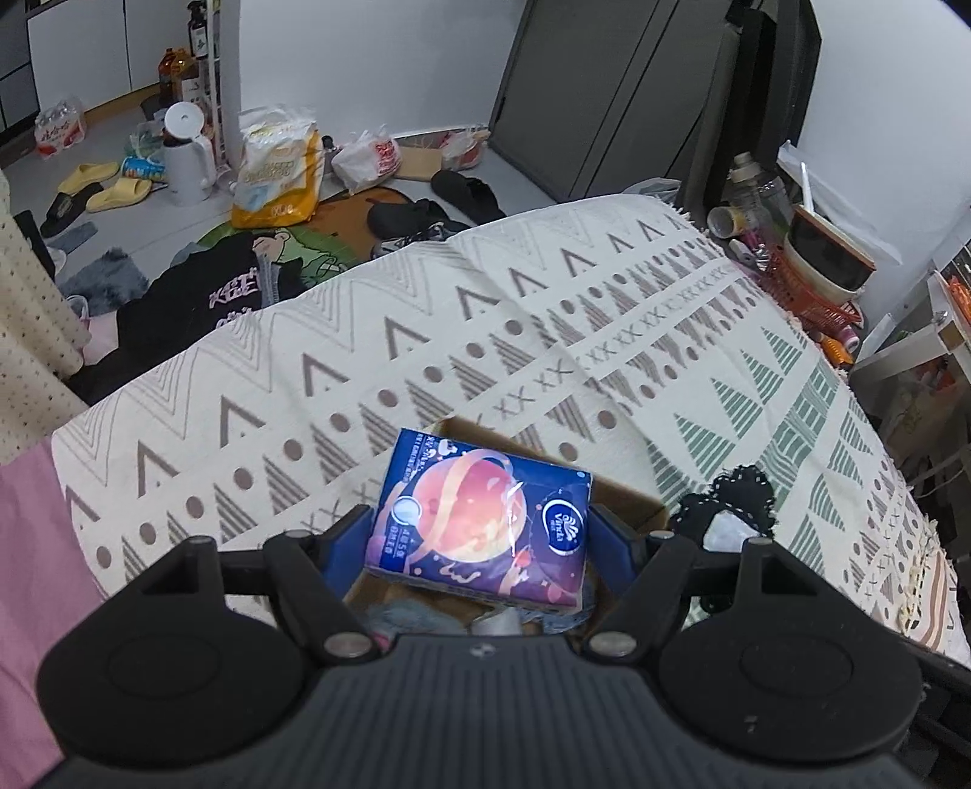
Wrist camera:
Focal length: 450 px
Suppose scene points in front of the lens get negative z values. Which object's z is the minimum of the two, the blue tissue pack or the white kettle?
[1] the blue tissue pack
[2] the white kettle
[2] the white kettle
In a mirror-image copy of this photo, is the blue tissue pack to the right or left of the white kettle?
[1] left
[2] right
[1] left
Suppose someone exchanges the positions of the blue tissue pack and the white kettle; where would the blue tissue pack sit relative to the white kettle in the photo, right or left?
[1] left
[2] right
[1] left
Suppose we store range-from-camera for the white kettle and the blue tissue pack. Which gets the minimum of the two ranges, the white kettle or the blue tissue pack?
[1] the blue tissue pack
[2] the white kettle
[1] the blue tissue pack
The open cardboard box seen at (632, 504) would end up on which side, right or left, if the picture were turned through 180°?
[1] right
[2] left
[2] left
